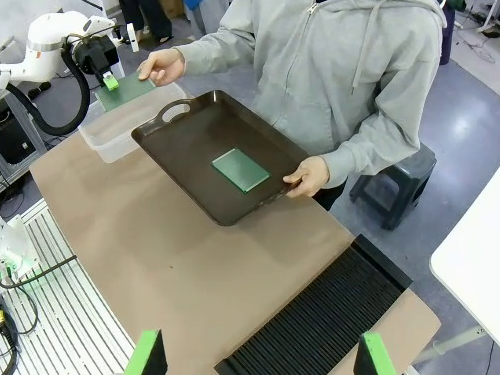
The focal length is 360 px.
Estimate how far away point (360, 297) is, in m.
0.819
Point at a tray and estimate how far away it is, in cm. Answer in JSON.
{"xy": [184, 130], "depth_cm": 86.7}
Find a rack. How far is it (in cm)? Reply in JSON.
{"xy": [321, 331], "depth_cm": 78.6}
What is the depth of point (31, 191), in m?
2.039
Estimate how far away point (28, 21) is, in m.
2.285
